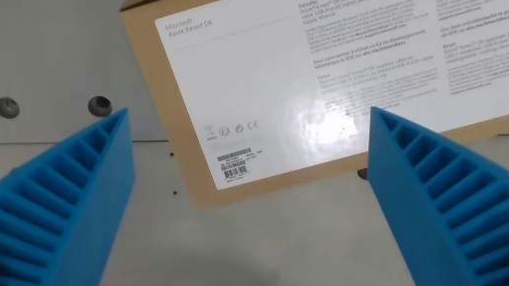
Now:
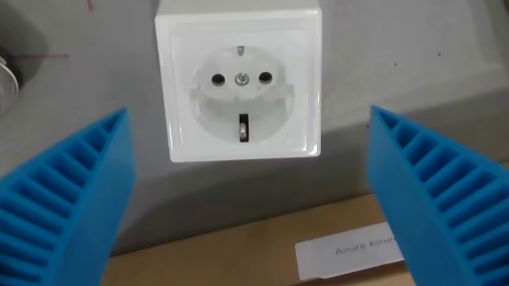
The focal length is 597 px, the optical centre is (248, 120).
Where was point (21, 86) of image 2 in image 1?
out of view
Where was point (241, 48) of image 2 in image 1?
out of view
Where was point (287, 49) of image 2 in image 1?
out of view
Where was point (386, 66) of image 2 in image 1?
out of view
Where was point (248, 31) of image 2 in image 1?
out of view
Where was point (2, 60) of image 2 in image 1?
out of view
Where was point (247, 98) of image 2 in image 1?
out of view
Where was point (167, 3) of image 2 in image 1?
out of view
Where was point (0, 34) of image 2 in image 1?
out of view
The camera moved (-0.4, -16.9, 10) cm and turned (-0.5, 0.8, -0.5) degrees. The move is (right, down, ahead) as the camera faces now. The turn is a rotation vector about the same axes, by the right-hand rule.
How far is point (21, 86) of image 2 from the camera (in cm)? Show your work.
In image 1: out of view, so can't triangulate
Estimated depth ≈ 27.3 cm
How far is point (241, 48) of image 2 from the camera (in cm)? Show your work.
In image 1: out of view, so can't triangulate
Estimated depth ≈ 21.9 cm
